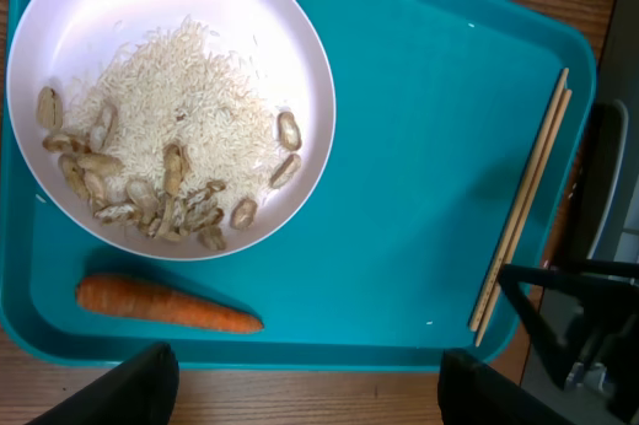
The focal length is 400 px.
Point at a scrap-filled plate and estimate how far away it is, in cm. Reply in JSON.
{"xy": [194, 68], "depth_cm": 24.4}
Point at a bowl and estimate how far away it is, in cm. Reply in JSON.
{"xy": [71, 35], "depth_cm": 22.2}
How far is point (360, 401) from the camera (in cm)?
36.3
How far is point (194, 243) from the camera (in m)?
0.264
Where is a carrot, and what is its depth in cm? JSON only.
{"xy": [113, 295], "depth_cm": 24.7}
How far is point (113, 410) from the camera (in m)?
0.066
